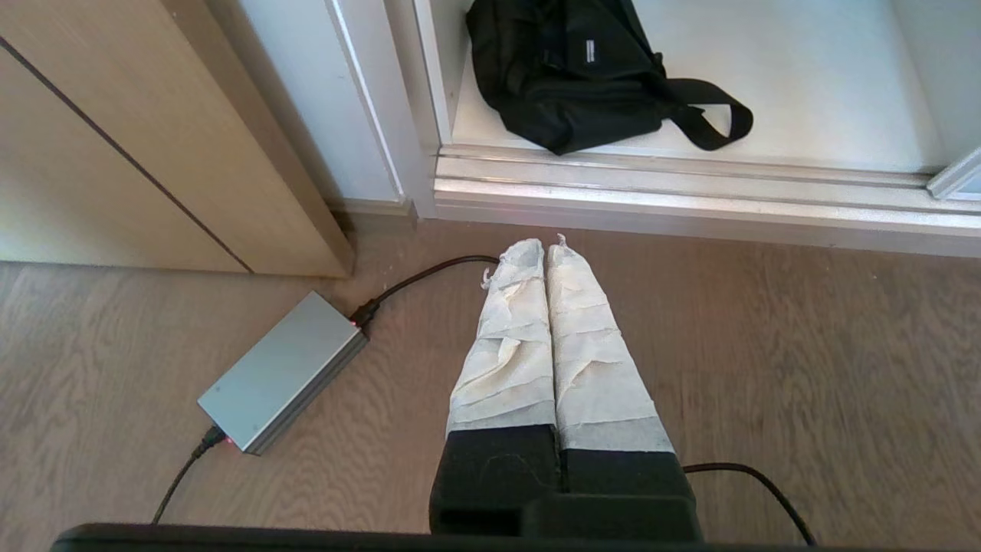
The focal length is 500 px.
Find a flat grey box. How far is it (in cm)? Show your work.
Location: (280, 372)
Opposite edges: (222, 433), (341, 314)
Size in the image = √((341 - 222)² + (433 - 314)²) = 168 px
True size ≈ 21.7 cm
Depth = focal length · true size / size in the image = 500 · 21.7 / 168 = 64.6 cm
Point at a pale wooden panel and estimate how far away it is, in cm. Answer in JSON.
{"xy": [154, 154], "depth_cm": 50.6}
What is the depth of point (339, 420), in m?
0.71
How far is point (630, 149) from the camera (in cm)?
80.2
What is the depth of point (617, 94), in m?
0.76
